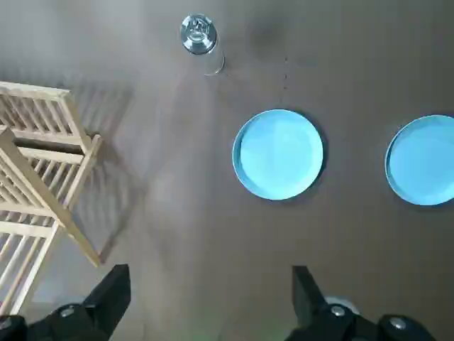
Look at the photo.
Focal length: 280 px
Looking through the camera, the blue plate located at x=278, y=145 is about 0.575 m away.
The estimated width of the blue plate located at x=278, y=145 is 0.185 m.
